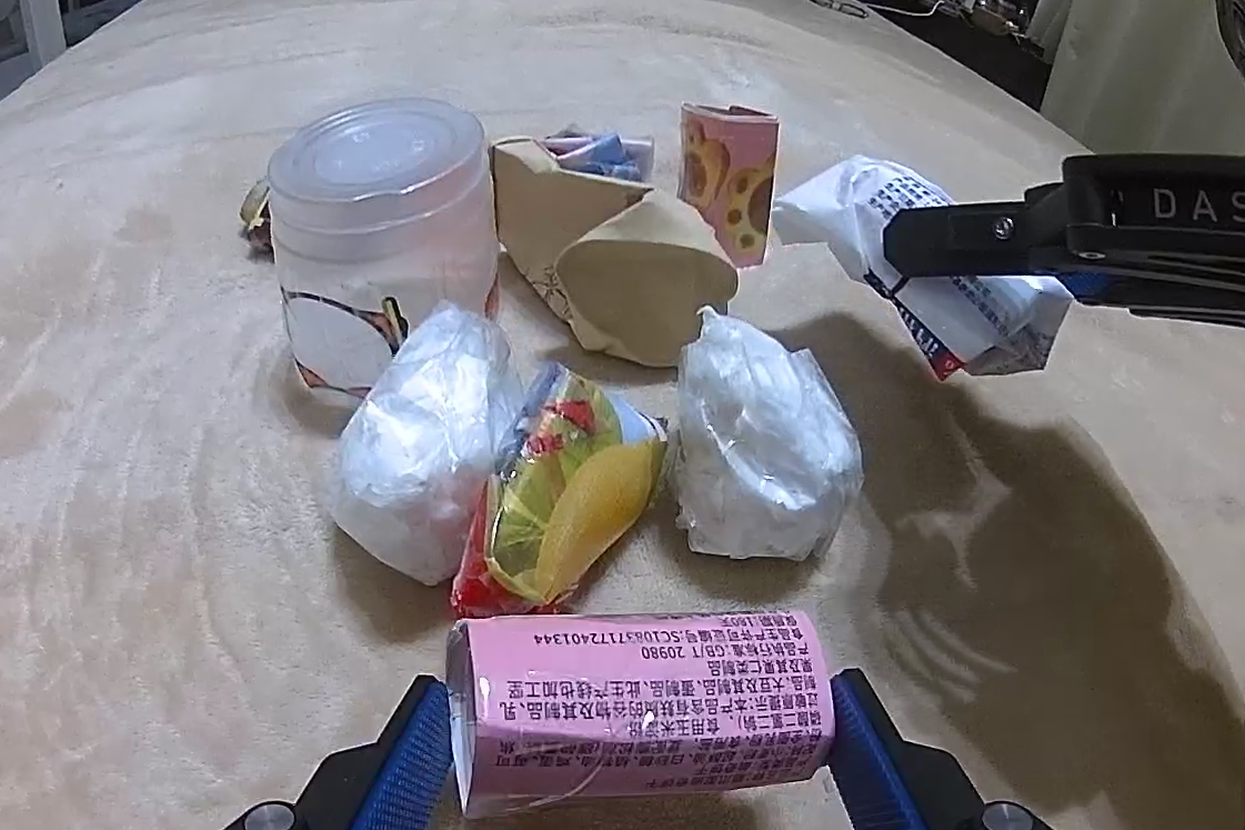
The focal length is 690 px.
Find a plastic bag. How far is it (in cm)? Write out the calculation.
Location: (765, 480)
Endpoints: (762, 555), (775, 340)
Span in pixels = √((775 - 762)² + (555 - 340)²) = 215 px
True span ≈ 5.3 cm
Depth = focal length × true span / span in pixels = 690 × 5.3 / 215 = 17.0 cm
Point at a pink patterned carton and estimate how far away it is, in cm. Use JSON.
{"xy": [562, 706], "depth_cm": 9.4}
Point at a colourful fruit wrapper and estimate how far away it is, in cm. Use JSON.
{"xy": [574, 475], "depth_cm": 14.4}
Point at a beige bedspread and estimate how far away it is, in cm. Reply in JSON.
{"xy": [57, 590], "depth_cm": 13.4}
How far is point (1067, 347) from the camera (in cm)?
30.6
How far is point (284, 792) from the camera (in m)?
0.13
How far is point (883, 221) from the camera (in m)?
0.17
